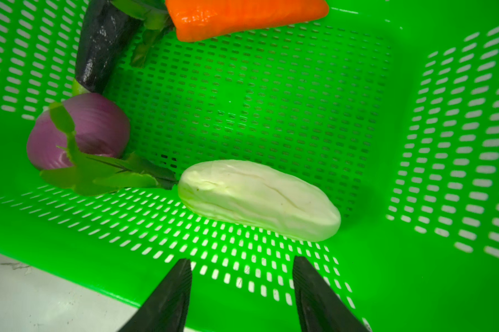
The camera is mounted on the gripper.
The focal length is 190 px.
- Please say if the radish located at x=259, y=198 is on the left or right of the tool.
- right
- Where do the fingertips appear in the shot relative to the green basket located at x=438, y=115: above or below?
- below
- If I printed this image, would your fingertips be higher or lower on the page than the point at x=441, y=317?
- higher
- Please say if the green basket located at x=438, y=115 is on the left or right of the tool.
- right
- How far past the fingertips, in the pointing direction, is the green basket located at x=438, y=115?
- 7.3 cm
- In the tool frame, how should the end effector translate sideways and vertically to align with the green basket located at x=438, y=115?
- right 14.7 cm / up 5.4 cm
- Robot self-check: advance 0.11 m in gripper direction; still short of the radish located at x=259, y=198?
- no
